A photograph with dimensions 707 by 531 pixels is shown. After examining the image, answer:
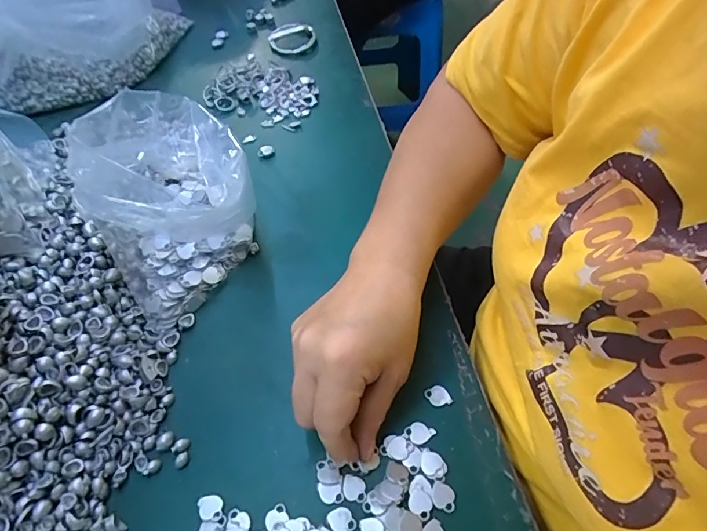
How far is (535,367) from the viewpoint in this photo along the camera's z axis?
23.5 cm

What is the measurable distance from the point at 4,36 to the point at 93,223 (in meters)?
0.261

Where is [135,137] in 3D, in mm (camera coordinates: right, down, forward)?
(-179, -105, 365)

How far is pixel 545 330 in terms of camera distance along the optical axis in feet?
0.749

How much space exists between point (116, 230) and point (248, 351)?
0.144m

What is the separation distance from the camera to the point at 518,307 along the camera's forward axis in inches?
9.84

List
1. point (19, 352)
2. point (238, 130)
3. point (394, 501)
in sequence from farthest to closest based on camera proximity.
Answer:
point (238, 130) > point (19, 352) > point (394, 501)

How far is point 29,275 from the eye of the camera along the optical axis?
31.9 cm

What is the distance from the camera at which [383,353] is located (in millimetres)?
248

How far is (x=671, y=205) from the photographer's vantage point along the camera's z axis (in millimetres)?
175

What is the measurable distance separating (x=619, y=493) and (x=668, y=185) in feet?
0.397

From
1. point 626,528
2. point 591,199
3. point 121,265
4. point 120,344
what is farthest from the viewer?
point 121,265

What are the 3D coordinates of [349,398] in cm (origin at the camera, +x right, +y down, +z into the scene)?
(-0.2, 7.1, 23.9)

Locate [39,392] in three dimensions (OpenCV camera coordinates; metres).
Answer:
(-0.194, 0.079, 0.275)

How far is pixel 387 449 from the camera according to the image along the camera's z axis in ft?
0.918

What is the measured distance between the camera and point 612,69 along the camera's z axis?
18.9 cm

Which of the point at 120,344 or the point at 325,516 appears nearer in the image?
the point at 325,516

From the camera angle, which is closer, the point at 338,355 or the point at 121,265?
the point at 338,355

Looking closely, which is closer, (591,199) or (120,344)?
(591,199)

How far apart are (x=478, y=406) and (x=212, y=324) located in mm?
201

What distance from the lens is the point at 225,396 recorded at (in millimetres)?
310

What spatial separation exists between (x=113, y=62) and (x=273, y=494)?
1.546 feet

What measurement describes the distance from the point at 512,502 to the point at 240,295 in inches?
9.27
